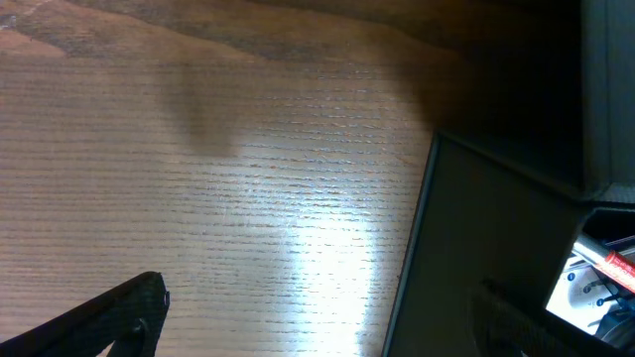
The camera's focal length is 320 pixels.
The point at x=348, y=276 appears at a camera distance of 17.0 centimetres.
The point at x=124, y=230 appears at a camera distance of 15.6 centimetres.
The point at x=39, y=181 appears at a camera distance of 14.5 centimetres.
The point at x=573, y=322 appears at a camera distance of 16.2 centimetres.
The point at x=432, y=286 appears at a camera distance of 13.9 centimetres.
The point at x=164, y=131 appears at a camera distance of 14.0 centimetres.
